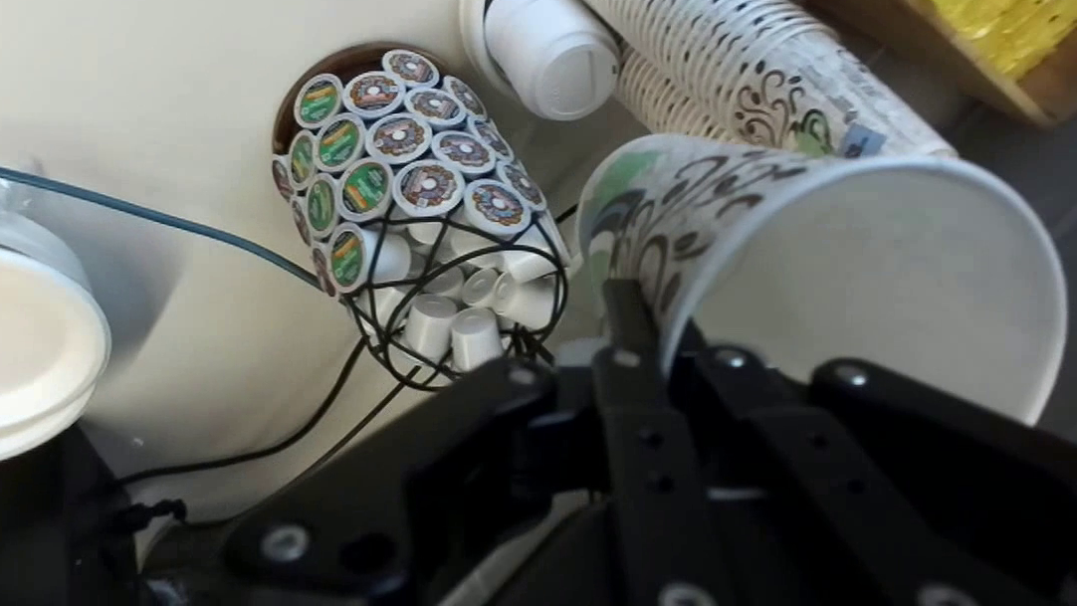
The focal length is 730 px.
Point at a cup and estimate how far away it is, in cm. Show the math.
Location: (844, 259)
Opposite edges: (578, 237), (1067, 301)
Size in the image = sqrt((1067 - 578)^2 + (301 - 237)^2) = 493 px
True size: about 11.2 cm
Depth = focal length * true size / size in the image = 730 * 11.2 / 493 = 16.6 cm
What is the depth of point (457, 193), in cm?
50.8
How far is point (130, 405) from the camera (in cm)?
80.6
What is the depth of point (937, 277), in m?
0.154
